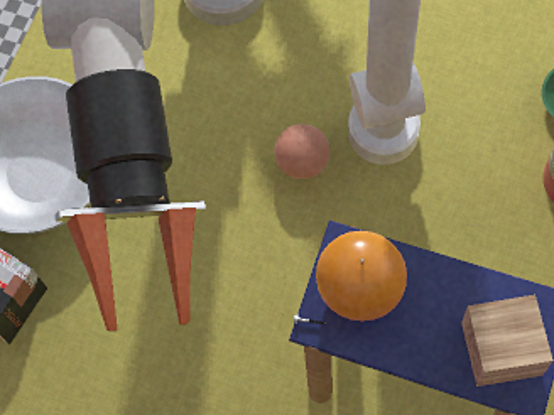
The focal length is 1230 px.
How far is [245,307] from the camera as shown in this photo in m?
1.255

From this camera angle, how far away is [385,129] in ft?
4.093

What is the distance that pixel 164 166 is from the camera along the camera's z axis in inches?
36.79

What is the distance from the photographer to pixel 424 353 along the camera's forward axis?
1004 millimetres
